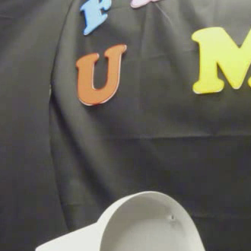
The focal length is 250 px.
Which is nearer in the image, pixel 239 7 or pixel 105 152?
pixel 239 7

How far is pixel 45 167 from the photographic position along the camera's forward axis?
1343 millimetres

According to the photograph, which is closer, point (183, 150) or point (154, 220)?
point (154, 220)

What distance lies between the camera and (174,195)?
1058mm

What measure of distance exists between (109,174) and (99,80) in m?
0.533

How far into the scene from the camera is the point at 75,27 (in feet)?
4.811

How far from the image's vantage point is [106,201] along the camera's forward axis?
1.251 metres

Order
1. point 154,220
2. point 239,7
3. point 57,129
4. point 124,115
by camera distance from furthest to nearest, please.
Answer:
point 57,129 → point 124,115 → point 239,7 → point 154,220

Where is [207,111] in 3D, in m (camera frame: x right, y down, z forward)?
(0.319, -0.065, 0.932)

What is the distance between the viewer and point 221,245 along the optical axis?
37.10 inches

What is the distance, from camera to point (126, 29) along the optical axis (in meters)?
1.217

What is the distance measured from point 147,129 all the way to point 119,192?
0.379 m

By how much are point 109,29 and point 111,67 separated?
0.286 meters

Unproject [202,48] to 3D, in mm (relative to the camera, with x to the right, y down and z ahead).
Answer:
(285, -372, 954)

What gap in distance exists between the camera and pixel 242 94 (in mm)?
855

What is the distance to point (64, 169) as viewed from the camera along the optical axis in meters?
1.372

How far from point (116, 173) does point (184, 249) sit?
69.2cm

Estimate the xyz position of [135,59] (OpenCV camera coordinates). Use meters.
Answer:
(0.021, -0.357, 1.158)

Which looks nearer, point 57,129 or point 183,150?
point 183,150

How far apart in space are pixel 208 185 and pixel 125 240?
65.2 cm

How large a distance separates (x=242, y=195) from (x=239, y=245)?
0.298 meters

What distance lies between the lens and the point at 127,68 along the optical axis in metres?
1.178

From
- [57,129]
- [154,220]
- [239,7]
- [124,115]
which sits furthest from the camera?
[57,129]
